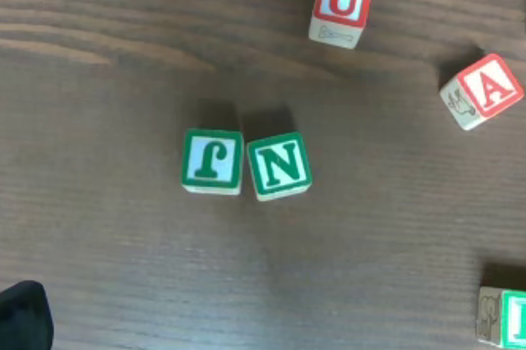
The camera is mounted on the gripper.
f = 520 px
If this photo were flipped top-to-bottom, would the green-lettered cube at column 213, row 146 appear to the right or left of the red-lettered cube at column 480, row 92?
left
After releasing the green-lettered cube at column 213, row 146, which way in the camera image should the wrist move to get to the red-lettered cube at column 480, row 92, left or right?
right
